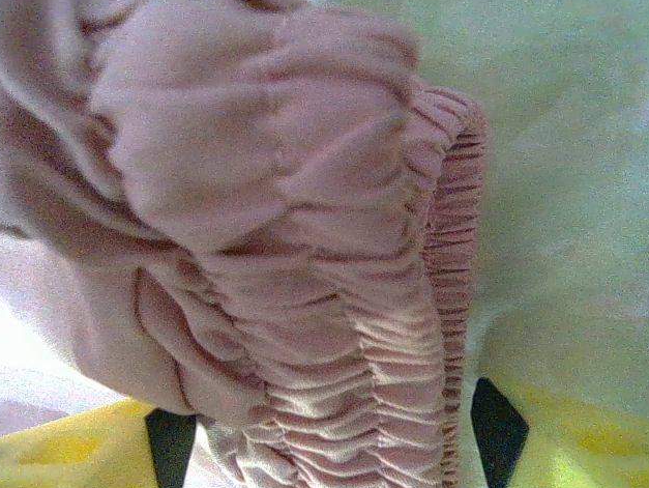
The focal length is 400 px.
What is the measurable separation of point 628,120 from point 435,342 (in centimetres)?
5.3

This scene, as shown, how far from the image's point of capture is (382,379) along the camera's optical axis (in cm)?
7.1

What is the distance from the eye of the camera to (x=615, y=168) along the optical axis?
74 mm

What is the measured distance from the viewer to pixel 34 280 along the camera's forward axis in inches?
2.71

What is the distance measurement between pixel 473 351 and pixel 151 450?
7.4 centimetres

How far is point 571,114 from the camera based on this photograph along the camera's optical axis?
7.5 centimetres

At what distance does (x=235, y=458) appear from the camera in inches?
3.44

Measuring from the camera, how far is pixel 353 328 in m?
0.067

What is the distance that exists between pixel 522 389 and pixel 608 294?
26 millimetres

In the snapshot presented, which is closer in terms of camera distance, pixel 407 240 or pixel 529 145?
pixel 407 240

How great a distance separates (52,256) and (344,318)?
0.156 feet

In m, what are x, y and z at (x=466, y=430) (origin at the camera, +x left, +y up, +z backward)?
(-0.037, -0.049, -0.105)

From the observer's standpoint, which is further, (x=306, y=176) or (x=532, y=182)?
(x=532, y=182)

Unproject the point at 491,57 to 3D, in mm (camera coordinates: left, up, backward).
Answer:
(-32, 36, -78)

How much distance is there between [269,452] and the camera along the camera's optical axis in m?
0.081

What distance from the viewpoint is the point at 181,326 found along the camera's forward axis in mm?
67

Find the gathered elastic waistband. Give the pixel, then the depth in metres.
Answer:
[407,337], 0.066 metres
